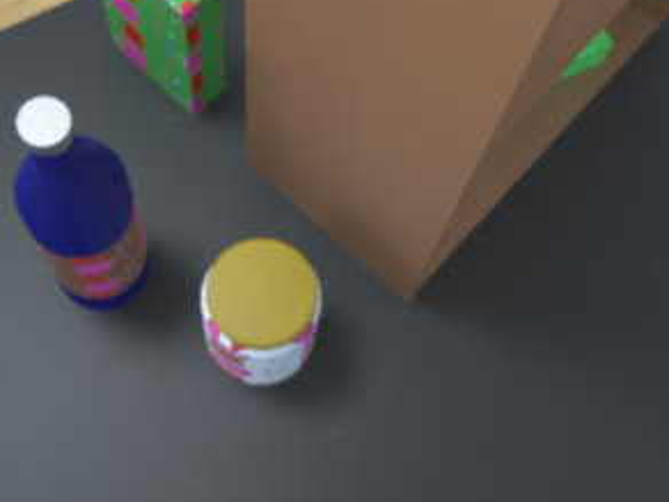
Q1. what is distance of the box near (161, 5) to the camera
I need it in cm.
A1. 87.6 cm.

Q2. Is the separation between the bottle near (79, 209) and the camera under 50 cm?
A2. No.

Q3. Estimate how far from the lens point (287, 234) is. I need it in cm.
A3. 100.7 cm.

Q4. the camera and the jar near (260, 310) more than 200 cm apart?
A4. No.

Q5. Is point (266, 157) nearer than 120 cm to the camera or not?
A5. Yes.

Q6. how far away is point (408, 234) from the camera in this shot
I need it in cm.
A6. 87.0 cm.

